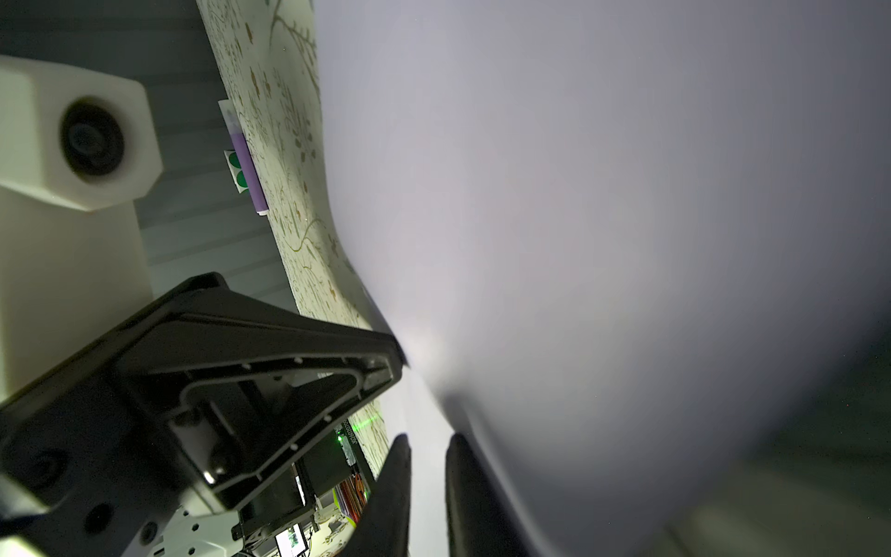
Query: Give me the fingertip distance to the purple pen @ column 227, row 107. [millimetres]
Result: 437 millimetres.
